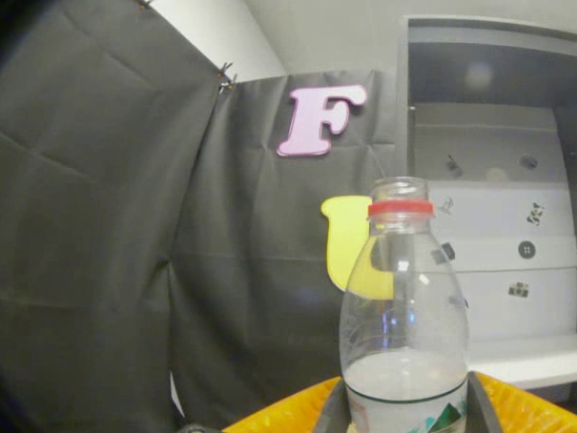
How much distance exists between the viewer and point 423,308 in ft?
0.347

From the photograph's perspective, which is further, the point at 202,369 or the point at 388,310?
the point at 202,369

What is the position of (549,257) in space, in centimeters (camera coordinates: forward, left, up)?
(46.5, -54.2, -10.1)

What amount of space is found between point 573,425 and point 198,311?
97.9 cm

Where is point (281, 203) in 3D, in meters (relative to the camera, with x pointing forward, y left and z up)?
(0.938, 0.022, 0.044)

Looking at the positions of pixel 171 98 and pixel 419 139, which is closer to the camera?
pixel 419 139

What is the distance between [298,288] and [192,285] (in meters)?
0.362

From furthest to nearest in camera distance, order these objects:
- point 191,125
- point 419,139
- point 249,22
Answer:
point 249,22 > point 191,125 > point 419,139

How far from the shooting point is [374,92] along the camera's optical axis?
1.038 metres

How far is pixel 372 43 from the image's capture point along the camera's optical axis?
6.865 ft

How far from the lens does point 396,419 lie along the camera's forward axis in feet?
0.320

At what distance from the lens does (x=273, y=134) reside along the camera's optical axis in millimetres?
1074

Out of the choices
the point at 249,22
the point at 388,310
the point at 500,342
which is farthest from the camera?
the point at 249,22

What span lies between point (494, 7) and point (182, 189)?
2.267 metres

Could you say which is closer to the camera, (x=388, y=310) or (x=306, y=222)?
(x=388, y=310)

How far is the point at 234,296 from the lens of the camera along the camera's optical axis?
34.88 inches

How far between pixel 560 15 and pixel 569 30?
1858mm

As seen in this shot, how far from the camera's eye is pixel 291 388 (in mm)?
760

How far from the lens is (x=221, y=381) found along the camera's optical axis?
0.843 m

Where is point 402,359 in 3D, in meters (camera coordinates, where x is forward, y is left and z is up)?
(0.102, -0.040, -0.064)

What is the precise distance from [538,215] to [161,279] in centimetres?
109.1

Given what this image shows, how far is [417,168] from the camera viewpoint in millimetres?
653

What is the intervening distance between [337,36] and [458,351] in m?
2.658
